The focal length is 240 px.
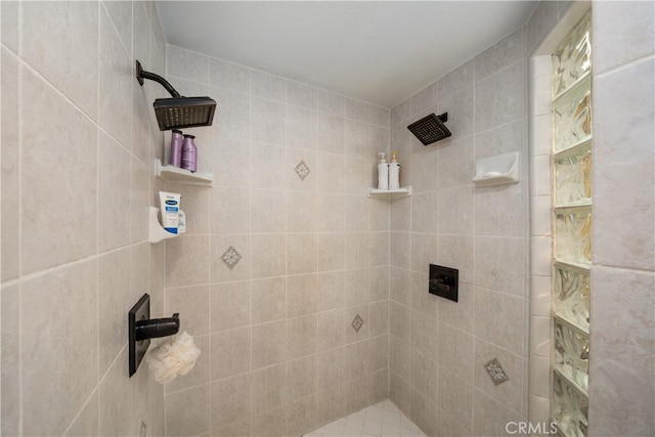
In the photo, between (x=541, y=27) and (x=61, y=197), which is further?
(x=541, y=27)

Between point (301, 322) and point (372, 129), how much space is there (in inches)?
56.2

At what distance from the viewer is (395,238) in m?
1.79

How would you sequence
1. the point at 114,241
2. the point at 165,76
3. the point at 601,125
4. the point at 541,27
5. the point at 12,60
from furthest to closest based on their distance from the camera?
the point at 165,76
the point at 541,27
the point at 114,241
the point at 601,125
the point at 12,60

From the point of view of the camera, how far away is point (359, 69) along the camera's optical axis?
1384 mm

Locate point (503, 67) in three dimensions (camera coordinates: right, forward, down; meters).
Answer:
(0.84, 1.15, -0.72)

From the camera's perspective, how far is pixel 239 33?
113 centimetres

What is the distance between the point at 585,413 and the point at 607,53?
1.18 m

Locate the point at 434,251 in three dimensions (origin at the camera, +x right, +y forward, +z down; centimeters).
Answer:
(66, 149, 20)

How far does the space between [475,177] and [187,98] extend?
1283 millimetres

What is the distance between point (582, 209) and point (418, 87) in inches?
45.5

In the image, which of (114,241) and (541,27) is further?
(541,27)

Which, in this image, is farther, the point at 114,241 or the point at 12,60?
the point at 114,241

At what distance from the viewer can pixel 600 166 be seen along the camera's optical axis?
0.33 meters

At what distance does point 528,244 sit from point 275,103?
4.86 ft

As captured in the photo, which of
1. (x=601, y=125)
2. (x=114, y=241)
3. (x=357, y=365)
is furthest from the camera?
(x=357, y=365)

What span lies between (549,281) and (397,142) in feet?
3.97

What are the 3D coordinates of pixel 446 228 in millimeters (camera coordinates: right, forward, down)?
(699, 1409, 60)

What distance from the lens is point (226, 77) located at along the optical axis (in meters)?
1.32

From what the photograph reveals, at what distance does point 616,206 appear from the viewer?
0.32m

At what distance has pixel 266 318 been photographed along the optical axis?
1407 mm

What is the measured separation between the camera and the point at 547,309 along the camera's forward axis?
969 millimetres

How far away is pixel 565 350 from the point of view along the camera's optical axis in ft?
2.97
